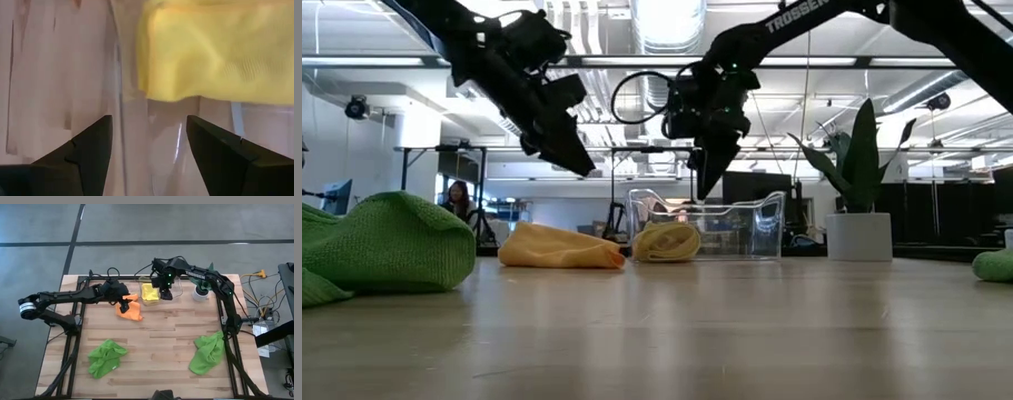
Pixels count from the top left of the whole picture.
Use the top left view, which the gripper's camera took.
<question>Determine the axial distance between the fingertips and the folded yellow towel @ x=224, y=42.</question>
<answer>0.060 meters</answer>
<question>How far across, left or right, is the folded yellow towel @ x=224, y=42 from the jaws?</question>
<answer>0.061 meters right</answer>
